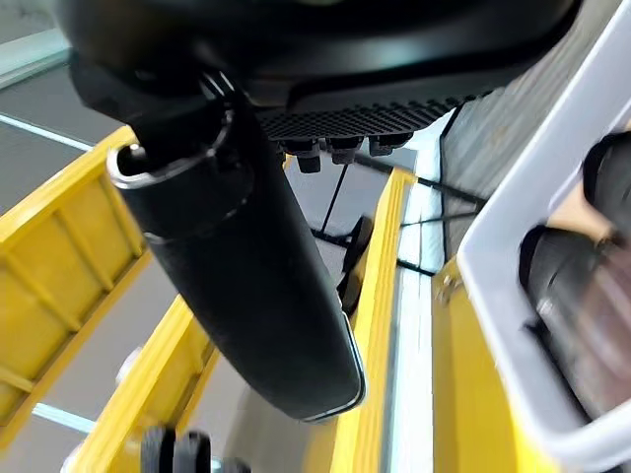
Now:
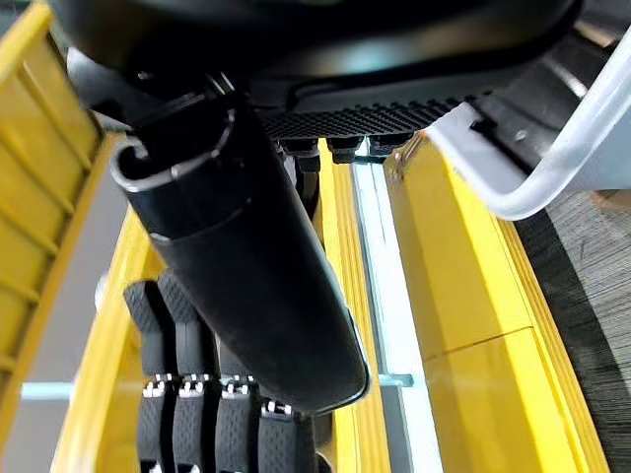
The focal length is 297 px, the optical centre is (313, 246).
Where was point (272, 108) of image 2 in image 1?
on the gripper
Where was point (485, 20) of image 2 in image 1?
on the gripper
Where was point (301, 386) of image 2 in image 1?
on the gripper
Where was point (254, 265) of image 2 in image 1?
on the gripper
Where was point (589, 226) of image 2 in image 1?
out of view
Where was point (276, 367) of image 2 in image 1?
on the gripper
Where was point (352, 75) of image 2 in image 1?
on the gripper
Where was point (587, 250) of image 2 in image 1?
out of view
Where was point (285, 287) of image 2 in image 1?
on the gripper
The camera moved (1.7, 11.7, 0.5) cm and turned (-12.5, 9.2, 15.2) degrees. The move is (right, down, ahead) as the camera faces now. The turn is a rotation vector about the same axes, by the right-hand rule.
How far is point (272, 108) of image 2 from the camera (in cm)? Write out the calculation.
Match in image 1: it moves with the camera, so can't triangulate
Depth ≈ 6.3 cm
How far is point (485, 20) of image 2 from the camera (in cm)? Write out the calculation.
Match in image 1: it moves with the camera, so can't triangulate
Depth ≈ 4.4 cm
